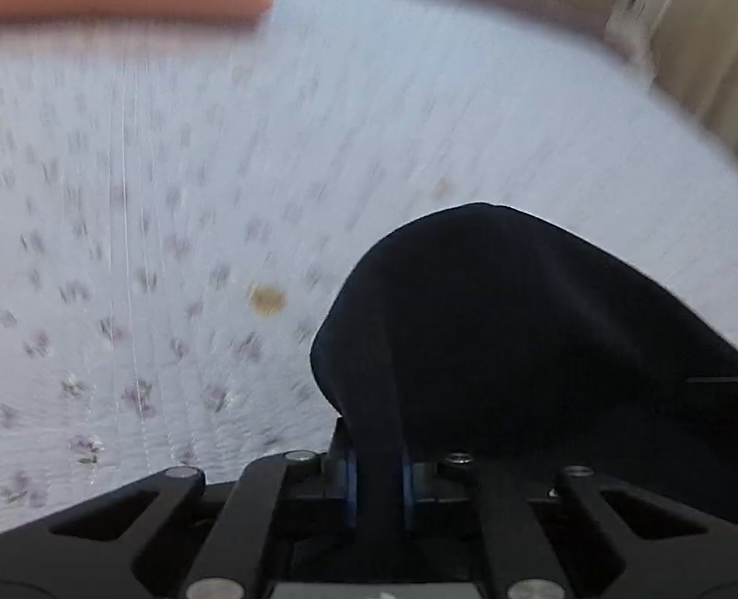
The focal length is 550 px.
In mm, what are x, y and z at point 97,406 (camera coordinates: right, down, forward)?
(-120, 47, 219)

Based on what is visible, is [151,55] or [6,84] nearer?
[6,84]

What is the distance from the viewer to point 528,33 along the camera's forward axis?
108.1cm

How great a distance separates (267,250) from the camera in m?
0.326

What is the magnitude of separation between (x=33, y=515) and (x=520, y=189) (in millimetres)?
459

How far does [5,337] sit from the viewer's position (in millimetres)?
224

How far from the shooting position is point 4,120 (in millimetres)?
336

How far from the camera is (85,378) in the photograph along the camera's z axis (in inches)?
8.91

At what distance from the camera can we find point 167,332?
261 millimetres

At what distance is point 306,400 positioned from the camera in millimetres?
260

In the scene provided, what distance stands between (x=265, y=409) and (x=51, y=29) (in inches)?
19.44

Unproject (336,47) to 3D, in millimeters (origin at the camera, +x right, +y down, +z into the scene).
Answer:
(-41, -305, 617)

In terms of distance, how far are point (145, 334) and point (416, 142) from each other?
32.6 centimetres

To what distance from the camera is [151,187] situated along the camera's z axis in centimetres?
33.4

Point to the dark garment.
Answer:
(528, 337)

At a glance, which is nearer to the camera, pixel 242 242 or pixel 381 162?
pixel 242 242

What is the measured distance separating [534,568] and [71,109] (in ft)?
1.446

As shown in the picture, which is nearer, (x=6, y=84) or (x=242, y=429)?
(x=242, y=429)
